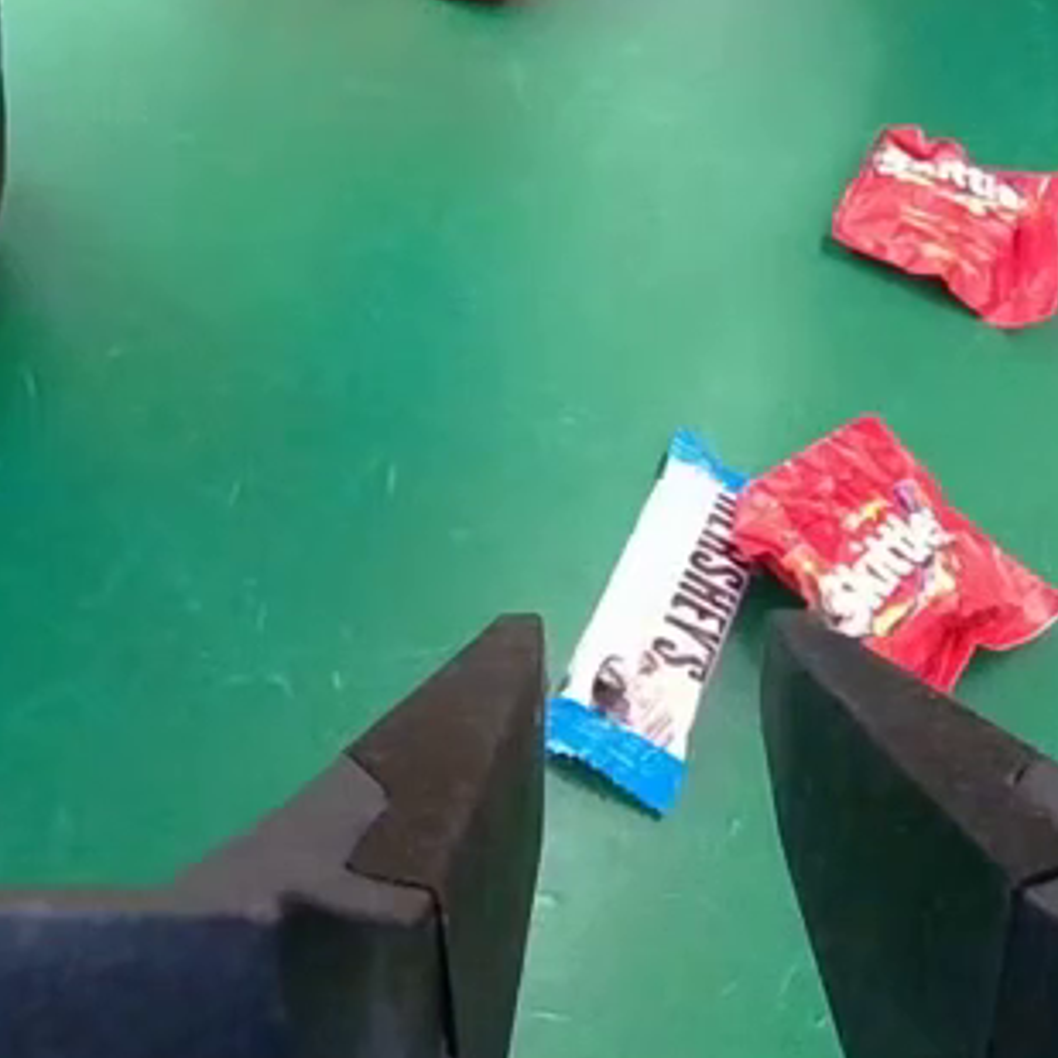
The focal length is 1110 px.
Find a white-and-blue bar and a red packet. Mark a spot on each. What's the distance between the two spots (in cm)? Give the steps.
White-and-blue bar: pixel (659, 621), depth ≈ 25.3 cm
Red packet: pixel (902, 549), depth ≈ 27.2 cm
Gap in the image plane ≈ 6.3 cm
Depth gap = 27.2 - 25.3 = 1.9 cm
Total distance = √(gap in the image plane² + depth gap²) = √(6.3² + 1.9²) = 6.6 cm
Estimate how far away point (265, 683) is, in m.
0.229
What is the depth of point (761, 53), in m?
0.404
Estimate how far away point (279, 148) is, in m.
0.317
